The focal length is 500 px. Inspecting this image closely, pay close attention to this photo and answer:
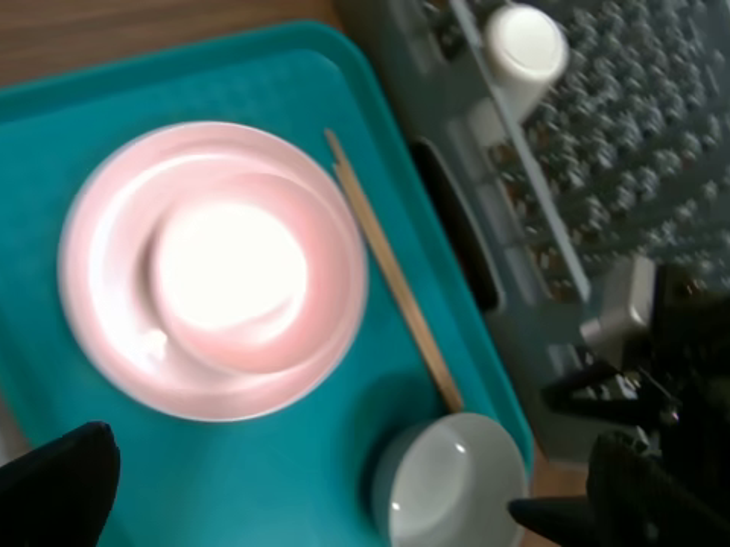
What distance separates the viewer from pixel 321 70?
37.5 centimetres

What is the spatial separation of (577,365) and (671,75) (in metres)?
0.387

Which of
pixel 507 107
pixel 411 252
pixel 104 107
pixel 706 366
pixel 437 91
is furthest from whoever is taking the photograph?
pixel 411 252

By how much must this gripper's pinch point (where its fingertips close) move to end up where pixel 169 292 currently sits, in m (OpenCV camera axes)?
(-0.109, -0.023, 0.185)

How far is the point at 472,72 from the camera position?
0.330m

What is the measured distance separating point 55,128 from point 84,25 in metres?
0.073

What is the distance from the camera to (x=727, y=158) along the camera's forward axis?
57.4 centimetres

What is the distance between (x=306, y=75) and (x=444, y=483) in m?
0.330

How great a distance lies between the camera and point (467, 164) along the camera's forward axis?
366mm

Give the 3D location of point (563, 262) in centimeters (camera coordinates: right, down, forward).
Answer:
(13.8, -0.8, 34.7)

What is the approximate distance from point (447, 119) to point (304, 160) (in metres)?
0.110

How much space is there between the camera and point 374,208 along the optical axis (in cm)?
38.3

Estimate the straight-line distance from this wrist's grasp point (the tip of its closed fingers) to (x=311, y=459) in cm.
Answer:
26.1

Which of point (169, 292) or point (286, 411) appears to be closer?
point (169, 292)

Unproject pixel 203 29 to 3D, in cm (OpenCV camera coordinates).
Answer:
(-11.3, -17.0, 34.1)

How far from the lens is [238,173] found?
0.961ft

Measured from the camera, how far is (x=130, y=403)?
0.289 meters

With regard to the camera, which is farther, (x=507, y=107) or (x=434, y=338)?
(x=434, y=338)

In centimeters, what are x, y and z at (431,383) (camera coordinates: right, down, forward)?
(5.2, 8.7, 39.0)

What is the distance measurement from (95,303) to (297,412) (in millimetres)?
145

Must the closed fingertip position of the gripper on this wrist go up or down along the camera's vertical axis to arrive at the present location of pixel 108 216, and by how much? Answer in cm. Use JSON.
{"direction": "up", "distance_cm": 6.7}

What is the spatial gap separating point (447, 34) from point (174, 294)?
9.74 inches

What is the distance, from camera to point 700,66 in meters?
0.576

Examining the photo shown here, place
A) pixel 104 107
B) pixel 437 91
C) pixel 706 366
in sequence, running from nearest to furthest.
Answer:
pixel 706 366 → pixel 104 107 → pixel 437 91

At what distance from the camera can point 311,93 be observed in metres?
0.368

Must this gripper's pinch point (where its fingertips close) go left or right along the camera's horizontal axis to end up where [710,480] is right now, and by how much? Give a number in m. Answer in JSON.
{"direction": "right", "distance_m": 0.128}
